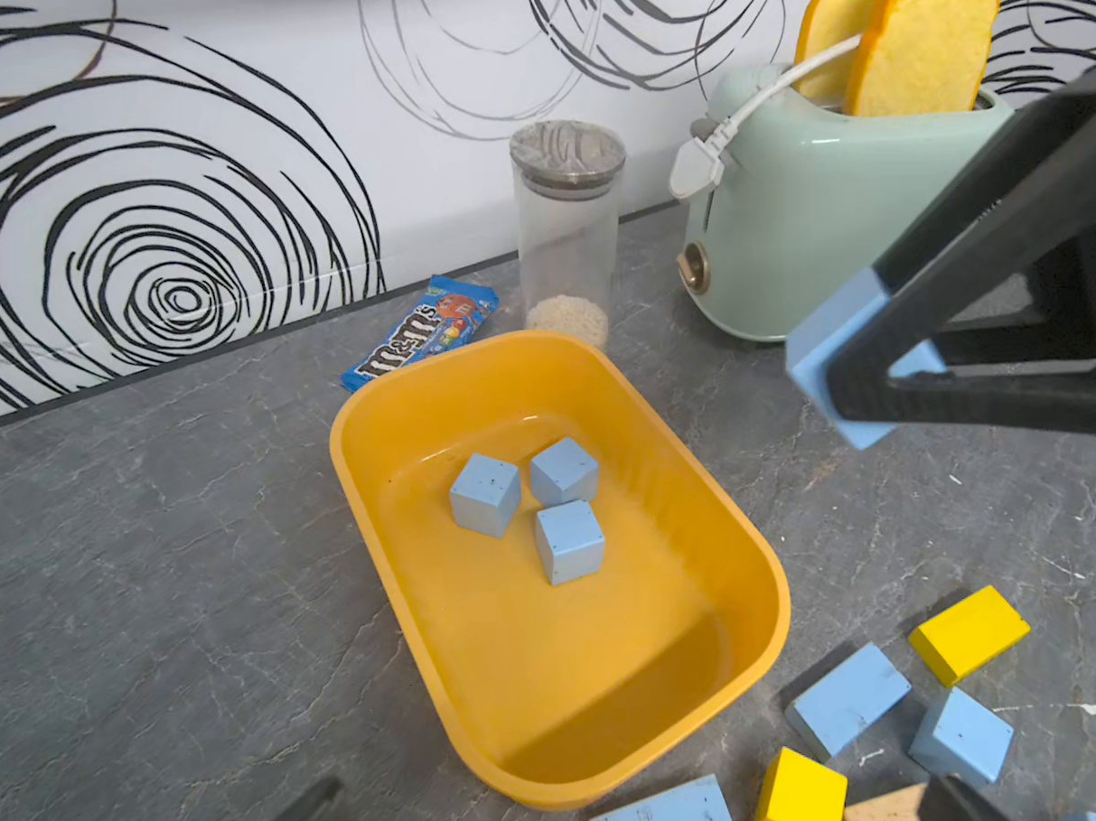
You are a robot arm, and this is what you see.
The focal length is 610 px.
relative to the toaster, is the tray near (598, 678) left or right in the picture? left
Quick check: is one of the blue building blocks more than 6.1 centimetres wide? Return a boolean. false
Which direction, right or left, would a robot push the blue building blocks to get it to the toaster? right
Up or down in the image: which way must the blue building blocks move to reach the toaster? up
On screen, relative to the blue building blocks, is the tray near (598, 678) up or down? down
